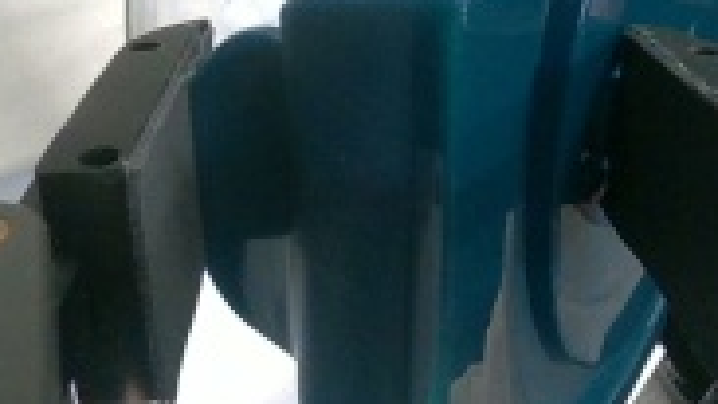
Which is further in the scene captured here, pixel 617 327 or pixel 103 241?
pixel 617 327

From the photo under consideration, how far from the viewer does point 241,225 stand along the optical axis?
0.340ft

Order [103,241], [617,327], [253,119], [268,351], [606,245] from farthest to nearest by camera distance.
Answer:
[268,351], [617,327], [606,245], [253,119], [103,241]

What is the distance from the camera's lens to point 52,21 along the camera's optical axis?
1.303ft

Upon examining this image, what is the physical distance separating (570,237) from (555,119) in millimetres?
24

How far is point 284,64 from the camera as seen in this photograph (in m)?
0.092

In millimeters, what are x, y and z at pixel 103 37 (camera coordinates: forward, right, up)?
(412, -125, 81)

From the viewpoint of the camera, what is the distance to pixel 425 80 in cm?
8.5

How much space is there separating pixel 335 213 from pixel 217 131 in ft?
0.059

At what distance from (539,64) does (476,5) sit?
1.7 centimetres

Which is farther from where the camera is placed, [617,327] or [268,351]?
[268,351]

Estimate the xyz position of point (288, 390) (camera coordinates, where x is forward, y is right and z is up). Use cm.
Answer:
(41.6, -3.3, -8.8)

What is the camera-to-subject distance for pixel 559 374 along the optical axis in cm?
13.7

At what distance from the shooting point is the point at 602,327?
0.148 metres

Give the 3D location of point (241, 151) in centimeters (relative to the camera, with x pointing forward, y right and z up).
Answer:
(10.1, -1.4, 0.6)

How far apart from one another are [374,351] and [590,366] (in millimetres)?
64

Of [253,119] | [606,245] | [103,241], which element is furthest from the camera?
[606,245]

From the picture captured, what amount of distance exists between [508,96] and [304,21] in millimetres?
24

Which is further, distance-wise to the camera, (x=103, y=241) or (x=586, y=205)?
(x=586, y=205)

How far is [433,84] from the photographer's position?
3.36 inches

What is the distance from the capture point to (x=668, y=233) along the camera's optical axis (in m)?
0.099

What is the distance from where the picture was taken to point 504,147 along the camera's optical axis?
96mm
